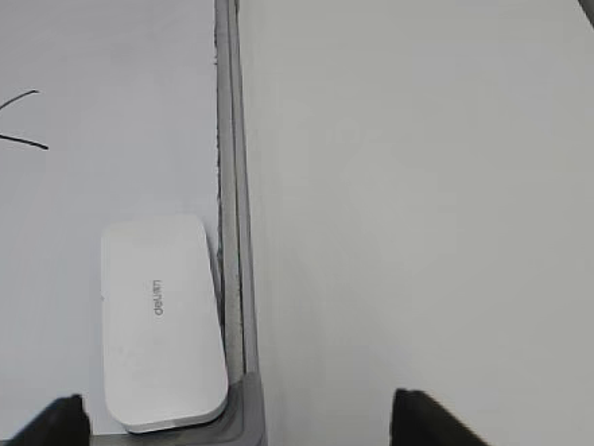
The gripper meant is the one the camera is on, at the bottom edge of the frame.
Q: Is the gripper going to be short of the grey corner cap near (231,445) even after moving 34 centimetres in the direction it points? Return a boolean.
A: False
